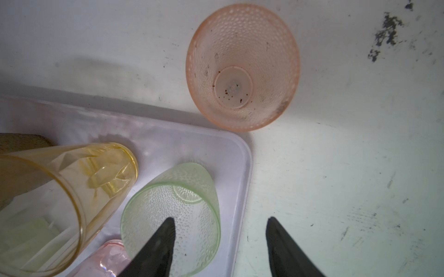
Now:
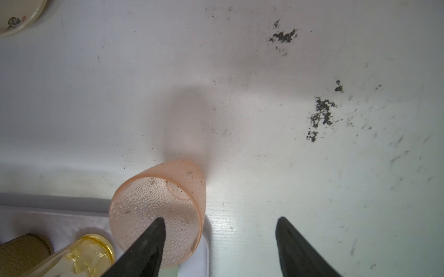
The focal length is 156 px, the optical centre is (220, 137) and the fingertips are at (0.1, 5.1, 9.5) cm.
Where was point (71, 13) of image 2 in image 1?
out of view
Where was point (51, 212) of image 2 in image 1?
[67, 105]
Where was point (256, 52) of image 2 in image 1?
out of view
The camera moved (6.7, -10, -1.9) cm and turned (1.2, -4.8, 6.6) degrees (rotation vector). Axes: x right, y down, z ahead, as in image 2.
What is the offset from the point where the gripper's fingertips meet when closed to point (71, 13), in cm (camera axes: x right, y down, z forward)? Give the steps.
Same point in image 1: out of view, so can't triangulate
Depth by eye: about 17.9 cm
Right of the camera: about -17.2 cm
Down from the camera: about -13.3 cm
Offset = (right, down, depth) - fingertips = (-17.2, -13.3, 17.9) - (0.1, 5.1, 9.5) = (-17.3, -18.4, 8.4) cm
Would the fingertips close on that exact spot? no
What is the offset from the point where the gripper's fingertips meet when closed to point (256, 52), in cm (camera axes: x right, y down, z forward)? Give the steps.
Same point in image 1: out of view, so can't triangulate
Depth by eye: about 17.2 cm
Right of the camera: about 3.9 cm
Down from the camera: about -8.7 cm
Offset = (right, down, depth) - fingertips = (3.9, -8.7, 17.2) - (0.1, 5.1, 9.5) = (3.8, -13.8, 7.7) cm
Would the fingertips close on that exact spot? no
